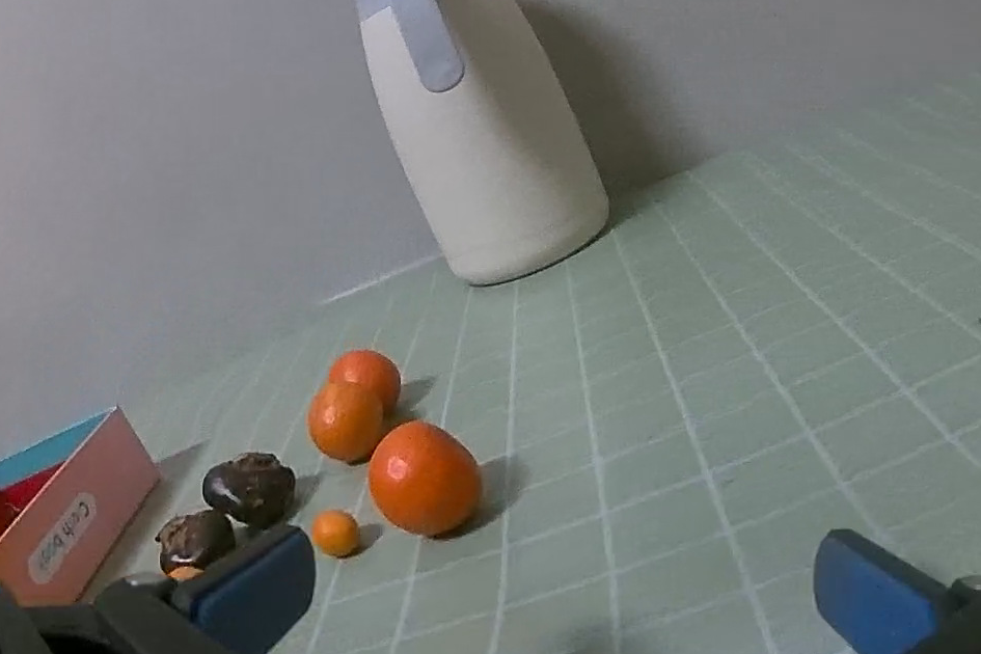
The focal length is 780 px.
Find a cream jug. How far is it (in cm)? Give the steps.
Pixel: (484, 115)
Opposite edges: (385, 125), (546, 54)
Size in the image = sqrt((546 - 385)^2 + (125 - 54)^2) = 176 px
Actual size: about 12.6 cm
Depth = focal length * actual size / size in the image = 780 * 12.6 / 176 = 55.8 cm
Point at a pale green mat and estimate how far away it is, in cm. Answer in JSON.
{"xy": [951, 323], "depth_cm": 27.8}
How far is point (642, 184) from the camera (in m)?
0.669
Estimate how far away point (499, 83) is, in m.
0.506
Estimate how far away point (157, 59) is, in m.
0.619
